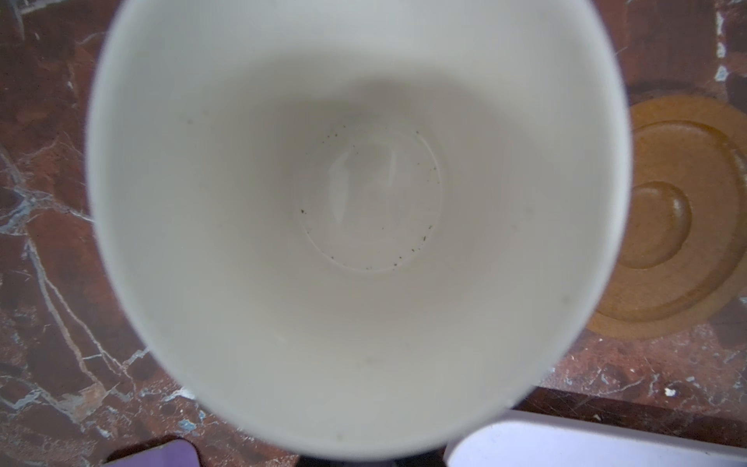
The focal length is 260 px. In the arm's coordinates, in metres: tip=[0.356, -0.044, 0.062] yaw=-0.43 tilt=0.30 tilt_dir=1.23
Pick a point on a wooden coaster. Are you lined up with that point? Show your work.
Wooden coaster: pixel (681, 269)
Going straight down, the gripper lands at: (372, 310)
Offset right in the picture ≈ 0.154 m
Offset up in the picture ≈ 0.026 m
Picture right, in the arm's axes = (cos(yaw), sin(yaw)) = (cos(-0.43), sin(-0.43)) = (0.909, -0.417)
Picture up, in the arm's axes = (-sin(yaw), cos(yaw)) = (0.417, 0.909)
Move = offset right × picture right + offset up × picture up = 0.154 × (0.909, -0.417) + 0.026 × (0.417, 0.909) = (0.151, -0.041) m
Target = tip + move = (0.356, -0.044) + (0.151, -0.041) = (0.507, -0.085) m
Length of the move = √(0.151² + (-0.041)²) = 0.156 m
Lined up (within 0.02 m)? 0.156 ≥ 0.02, so no
